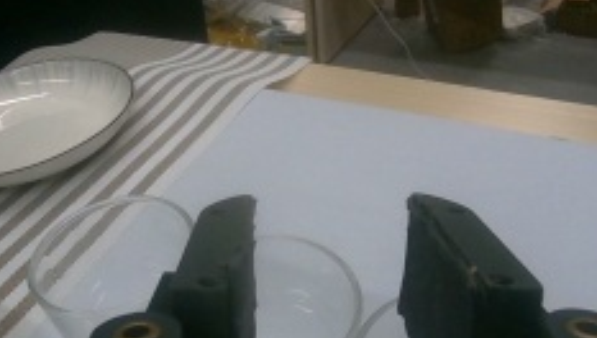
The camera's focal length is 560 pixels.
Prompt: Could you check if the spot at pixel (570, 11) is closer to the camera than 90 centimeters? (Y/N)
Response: N

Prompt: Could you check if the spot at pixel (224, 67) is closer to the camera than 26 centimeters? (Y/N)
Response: N

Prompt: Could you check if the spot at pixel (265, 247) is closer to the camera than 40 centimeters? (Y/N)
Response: Y

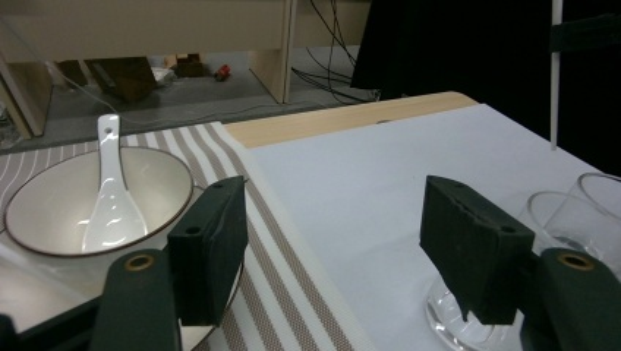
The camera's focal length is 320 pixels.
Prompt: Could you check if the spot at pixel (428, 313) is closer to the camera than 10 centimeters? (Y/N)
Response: N

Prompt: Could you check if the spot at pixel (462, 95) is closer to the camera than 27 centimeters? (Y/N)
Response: N

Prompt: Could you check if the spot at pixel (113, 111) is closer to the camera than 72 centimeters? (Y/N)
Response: N

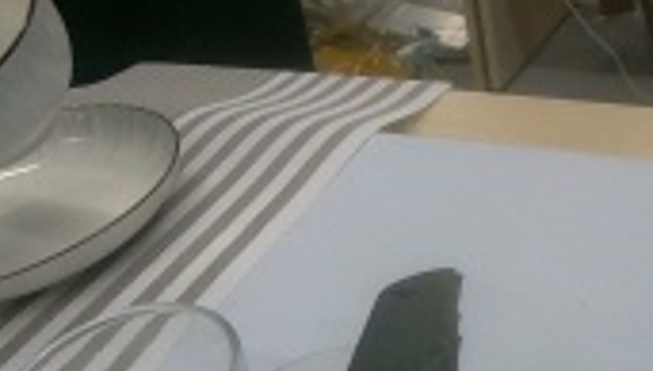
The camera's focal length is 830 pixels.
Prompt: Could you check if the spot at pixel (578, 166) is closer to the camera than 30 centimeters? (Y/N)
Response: N

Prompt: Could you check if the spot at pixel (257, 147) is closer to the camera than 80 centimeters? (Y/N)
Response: Y

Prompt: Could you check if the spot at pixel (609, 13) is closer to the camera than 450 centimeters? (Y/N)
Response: Y

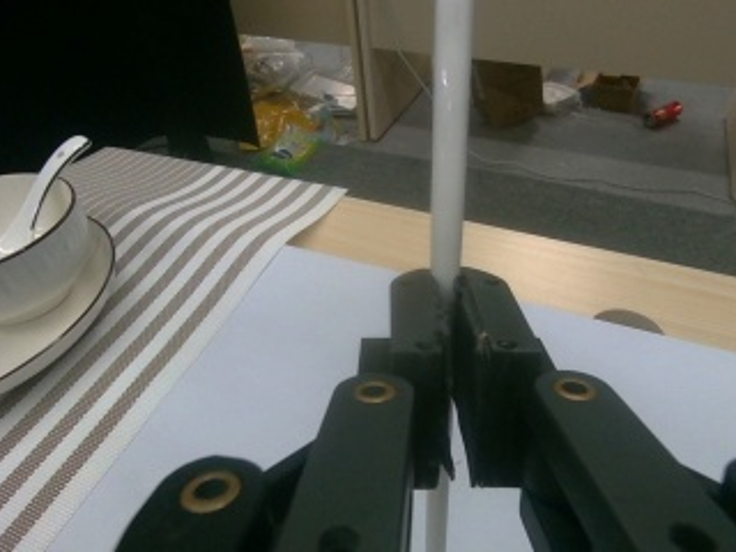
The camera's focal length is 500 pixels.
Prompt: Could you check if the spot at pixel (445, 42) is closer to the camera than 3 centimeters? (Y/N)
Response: N

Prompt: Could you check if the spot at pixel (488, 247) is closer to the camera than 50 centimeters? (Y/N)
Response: Y

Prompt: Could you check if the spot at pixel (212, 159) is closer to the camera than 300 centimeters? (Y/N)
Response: Y

